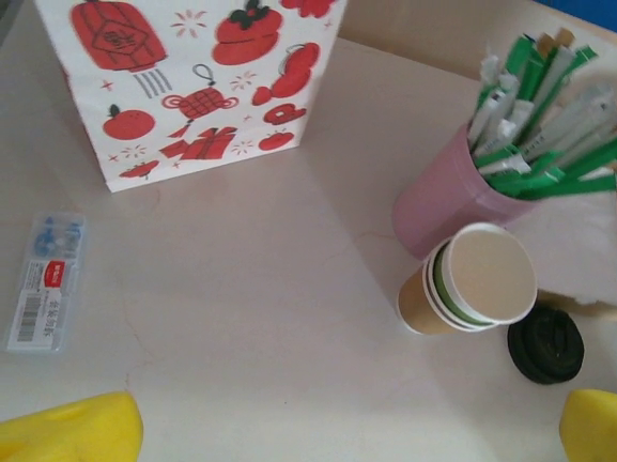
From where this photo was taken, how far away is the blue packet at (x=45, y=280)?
35.1 centimetres
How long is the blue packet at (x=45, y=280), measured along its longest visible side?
12.6 centimetres
